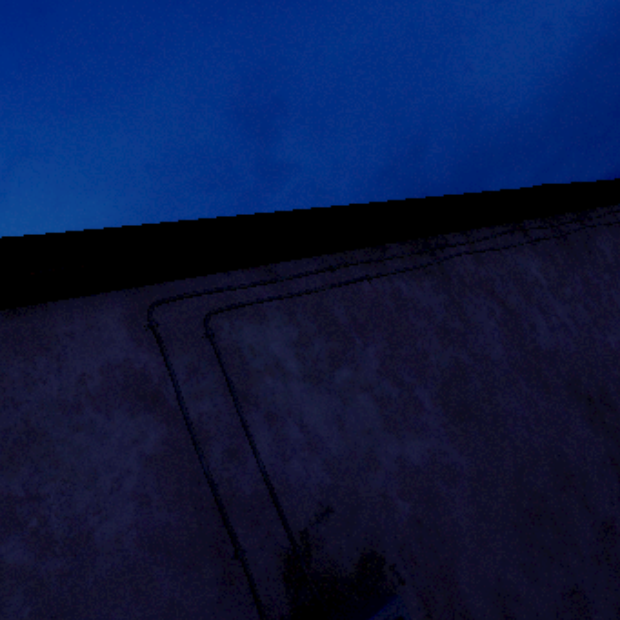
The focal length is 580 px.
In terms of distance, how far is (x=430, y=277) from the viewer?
372 centimetres

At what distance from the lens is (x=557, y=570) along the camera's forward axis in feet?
10.5

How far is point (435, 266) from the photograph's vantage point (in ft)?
12.4

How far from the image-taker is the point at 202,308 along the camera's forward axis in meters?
2.77

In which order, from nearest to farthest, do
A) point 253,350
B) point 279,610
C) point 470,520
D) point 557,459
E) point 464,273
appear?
point 279,610
point 253,350
point 470,520
point 557,459
point 464,273

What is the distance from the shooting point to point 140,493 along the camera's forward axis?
2292 mm

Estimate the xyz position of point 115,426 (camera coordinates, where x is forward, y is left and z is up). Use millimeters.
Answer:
(2349, 737, -445)

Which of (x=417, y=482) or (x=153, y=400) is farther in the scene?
(x=417, y=482)

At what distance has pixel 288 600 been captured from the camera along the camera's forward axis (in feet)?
7.85

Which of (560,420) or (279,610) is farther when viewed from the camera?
(560,420)

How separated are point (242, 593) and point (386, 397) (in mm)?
1193

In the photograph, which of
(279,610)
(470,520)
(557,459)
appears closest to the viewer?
(279,610)

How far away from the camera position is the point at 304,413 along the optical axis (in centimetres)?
280

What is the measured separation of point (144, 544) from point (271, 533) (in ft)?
1.68

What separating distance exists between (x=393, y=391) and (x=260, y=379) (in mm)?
786

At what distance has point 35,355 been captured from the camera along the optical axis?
2316 mm

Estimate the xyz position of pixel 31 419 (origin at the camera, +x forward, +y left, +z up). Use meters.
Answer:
(2.22, 0.99, -0.39)

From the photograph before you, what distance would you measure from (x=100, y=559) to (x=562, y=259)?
4.06 m

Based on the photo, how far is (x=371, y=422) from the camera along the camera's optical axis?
298 centimetres

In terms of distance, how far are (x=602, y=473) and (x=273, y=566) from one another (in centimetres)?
248

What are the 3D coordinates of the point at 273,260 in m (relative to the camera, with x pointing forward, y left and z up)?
(3.05, 0.18, 0.26)

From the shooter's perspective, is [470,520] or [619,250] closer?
[470,520]

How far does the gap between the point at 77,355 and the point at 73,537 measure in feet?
2.18
